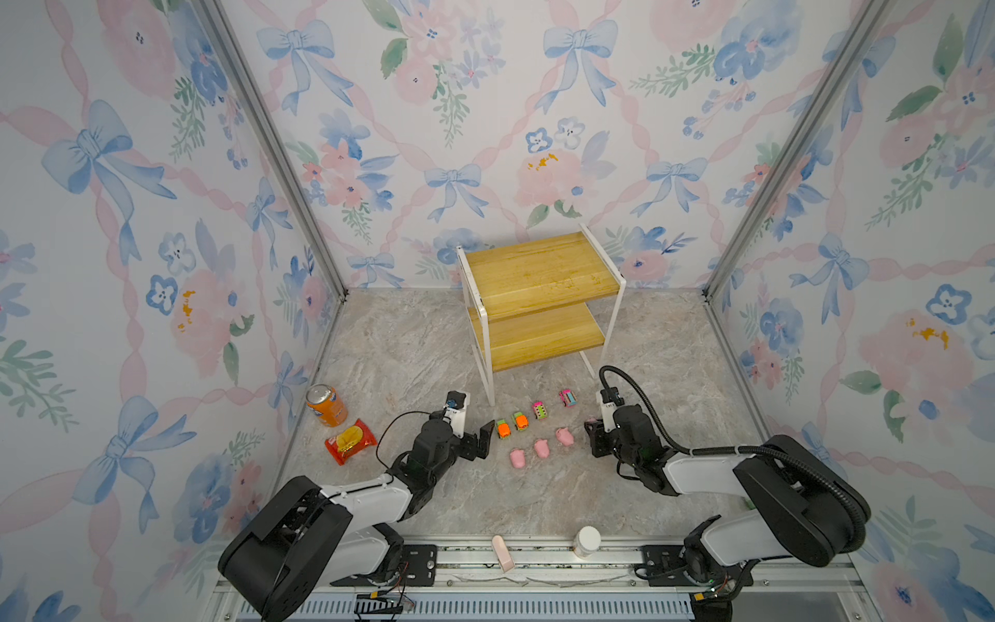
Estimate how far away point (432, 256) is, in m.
1.164
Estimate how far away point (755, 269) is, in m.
1.058
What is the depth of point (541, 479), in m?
0.867
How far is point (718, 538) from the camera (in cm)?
61.8
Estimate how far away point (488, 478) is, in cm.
86.9
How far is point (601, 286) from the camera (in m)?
0.775
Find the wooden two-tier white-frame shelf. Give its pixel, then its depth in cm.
(527, 302), 74.8 cm
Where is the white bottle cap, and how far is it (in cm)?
(588, 540), 71.6 cm
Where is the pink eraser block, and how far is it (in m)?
(497, 539), 0.757 m
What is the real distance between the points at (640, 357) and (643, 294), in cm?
24.7
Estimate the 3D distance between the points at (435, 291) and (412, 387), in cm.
35.0
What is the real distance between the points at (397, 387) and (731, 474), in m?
0.770
